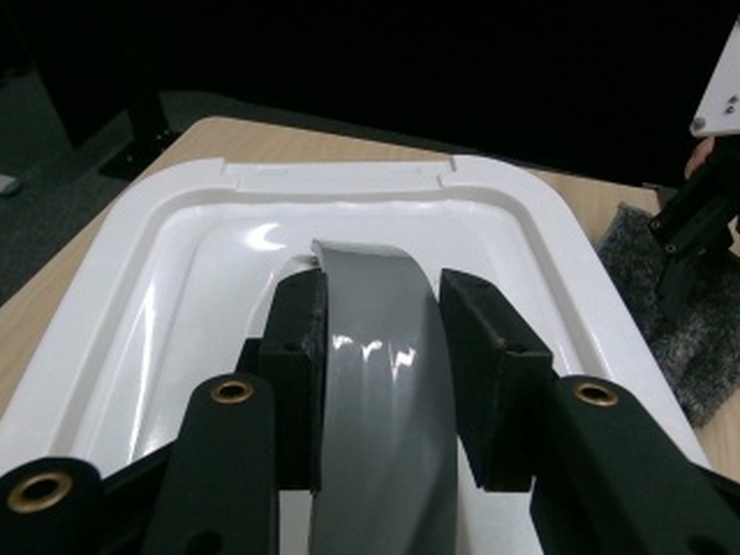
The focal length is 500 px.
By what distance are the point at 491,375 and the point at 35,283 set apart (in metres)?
0.438

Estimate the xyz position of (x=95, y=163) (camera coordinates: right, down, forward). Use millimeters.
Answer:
(-954, -399, 1682)

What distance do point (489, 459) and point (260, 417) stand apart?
0.035 metres

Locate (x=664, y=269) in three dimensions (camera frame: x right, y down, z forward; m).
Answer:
(0.187, -0.005, 0.331)

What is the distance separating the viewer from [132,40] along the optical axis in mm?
1338

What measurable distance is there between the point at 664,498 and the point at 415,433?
0.108ft

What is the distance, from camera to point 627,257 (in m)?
0.406

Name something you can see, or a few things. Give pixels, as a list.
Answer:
- curved grey handle [368,278]
- lid [183,267]

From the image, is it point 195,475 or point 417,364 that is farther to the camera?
point 417,364

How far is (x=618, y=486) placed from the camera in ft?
0.177

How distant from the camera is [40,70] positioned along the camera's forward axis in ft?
4.065

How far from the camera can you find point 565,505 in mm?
63

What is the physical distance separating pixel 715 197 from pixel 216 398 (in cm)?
36.8

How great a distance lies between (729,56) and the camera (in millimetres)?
304

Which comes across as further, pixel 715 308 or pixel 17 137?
pixel 17 137

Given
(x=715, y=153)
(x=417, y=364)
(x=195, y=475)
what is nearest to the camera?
(x=195, y=475)

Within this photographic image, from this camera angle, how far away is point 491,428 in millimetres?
74

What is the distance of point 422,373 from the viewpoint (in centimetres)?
8.1
